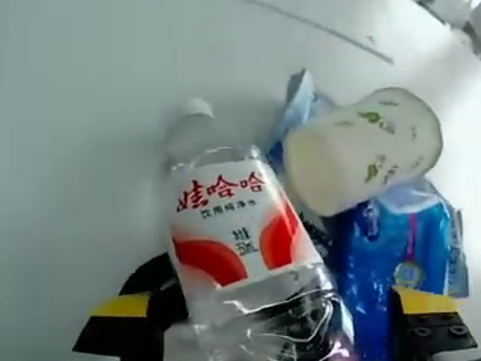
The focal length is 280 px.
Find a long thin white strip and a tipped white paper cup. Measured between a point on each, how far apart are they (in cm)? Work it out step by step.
Long thin white strip: pixel (292, 19), depth ≈ 30.1 cm
Tipped white paper cup: pixel (363, 150), depth ≈ 13.5 cm
Gap in the image plane ≈ 18.0 cm
Depth gap = 30.1 - 13.5 = 16.6 cm
Straight-line distance = sqrt(gap in the image plane^2 + depth gap^2) = sqrt(18.0^2 + 16.6^2) = 24.5 cm
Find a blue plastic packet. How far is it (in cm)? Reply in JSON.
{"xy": [396, 259], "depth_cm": 15.8}
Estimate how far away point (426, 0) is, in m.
1.41
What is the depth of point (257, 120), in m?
0.21
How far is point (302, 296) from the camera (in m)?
0.09
